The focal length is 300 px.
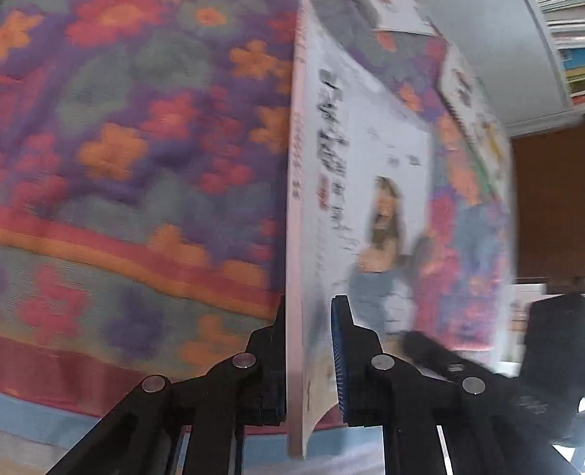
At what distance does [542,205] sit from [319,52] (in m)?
0.596

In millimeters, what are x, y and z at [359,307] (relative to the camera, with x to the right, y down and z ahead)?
(37, 40, 160)

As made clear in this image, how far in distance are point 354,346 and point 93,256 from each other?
9.4cm

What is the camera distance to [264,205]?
0.133 meters

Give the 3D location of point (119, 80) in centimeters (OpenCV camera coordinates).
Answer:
(-7.2, -6.3, 9.3)

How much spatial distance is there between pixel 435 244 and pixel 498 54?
1.484ft

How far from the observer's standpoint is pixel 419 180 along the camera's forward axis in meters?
0.209

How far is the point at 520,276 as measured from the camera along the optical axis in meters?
0.456

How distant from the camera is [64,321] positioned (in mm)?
79

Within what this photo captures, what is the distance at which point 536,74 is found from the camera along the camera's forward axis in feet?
1.171

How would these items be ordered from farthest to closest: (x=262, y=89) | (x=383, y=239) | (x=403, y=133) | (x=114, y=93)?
(x=403, y=133), (x=383, y=239), (x=262, y=89), (x=114, y=93)

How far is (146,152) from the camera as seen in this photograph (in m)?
0.102

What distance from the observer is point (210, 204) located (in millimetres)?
118

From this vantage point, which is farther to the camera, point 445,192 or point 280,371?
point 445,192

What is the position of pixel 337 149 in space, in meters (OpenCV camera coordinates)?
(0.024, -0.048, 0.157)

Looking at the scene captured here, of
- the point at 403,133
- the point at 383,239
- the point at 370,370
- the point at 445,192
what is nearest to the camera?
the point at 370,370

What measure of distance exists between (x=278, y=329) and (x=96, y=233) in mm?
72

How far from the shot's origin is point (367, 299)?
163mm

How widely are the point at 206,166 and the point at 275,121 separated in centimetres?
4.5

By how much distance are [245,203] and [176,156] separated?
0.118 ft

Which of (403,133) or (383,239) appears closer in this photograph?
(383,239)

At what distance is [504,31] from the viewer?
31.3 cm

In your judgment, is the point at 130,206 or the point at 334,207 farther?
the point at 334,207
